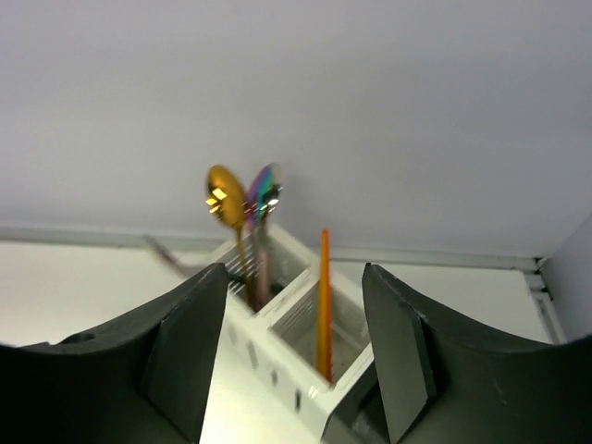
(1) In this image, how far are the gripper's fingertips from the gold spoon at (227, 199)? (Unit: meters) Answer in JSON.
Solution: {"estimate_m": 0.233}
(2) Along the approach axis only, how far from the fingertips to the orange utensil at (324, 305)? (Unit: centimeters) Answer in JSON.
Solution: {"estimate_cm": 8.6}
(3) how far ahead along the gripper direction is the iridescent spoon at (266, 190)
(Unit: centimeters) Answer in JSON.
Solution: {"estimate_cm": 19.0}
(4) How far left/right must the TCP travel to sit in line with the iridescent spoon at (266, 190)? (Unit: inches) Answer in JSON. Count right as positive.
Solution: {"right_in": -1.1}
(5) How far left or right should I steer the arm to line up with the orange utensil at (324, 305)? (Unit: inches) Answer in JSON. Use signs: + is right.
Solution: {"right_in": 1.2}
